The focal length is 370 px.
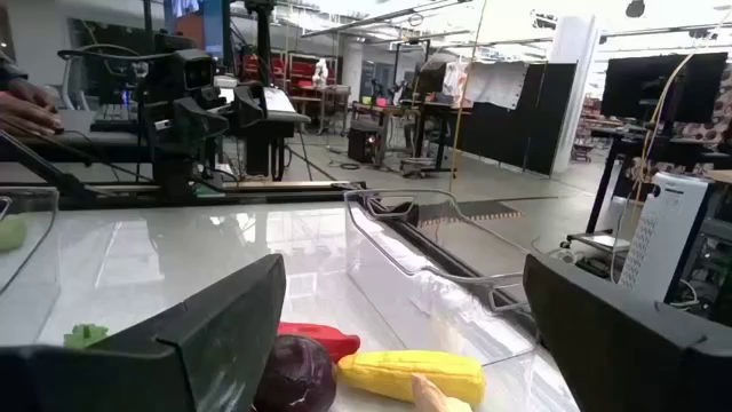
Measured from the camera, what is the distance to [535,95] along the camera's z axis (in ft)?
12.040

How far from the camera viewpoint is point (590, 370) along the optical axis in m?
0.079

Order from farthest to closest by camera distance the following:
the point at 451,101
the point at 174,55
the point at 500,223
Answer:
1. the point at 451,101
2. the point at 500,223
3. the point at 174,55

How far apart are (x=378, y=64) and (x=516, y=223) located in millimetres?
2851

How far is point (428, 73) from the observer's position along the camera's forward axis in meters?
3.425

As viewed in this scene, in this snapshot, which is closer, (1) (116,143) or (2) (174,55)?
(2) (174,55)

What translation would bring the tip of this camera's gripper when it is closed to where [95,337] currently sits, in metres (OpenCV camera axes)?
(-0.240, 0.090, 0.198)

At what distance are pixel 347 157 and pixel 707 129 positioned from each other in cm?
271.2

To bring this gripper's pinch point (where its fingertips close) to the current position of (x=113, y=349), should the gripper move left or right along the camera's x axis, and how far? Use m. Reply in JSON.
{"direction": "left", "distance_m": 0.049}

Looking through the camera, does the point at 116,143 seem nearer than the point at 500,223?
Yes

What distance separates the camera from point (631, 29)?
11.634ft

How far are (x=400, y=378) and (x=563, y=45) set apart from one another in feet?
14.008

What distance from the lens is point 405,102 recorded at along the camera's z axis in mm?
3487

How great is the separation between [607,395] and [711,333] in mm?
23

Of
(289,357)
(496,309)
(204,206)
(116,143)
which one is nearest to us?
(289,357)

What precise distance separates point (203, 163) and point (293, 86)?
12.707 feet

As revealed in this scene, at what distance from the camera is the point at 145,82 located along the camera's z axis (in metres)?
0.564

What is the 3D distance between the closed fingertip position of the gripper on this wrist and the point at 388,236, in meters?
0.554

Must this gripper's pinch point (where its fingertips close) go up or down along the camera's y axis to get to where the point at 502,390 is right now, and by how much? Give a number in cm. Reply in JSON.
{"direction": "down", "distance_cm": 14.8}

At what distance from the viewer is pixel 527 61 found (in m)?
3.934

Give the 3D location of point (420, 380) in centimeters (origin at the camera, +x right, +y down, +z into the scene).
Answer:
(4.2, 13.7, 29.3)

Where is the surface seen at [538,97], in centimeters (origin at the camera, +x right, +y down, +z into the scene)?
(169.6, -109.2, 365.4)

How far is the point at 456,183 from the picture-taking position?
3.243 metres

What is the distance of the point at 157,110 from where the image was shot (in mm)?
499

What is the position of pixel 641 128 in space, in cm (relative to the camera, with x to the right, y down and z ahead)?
(150.4, -43.4, 201.0)

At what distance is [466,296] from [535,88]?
12.354 ft

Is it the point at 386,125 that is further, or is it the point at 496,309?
the point at 386,125
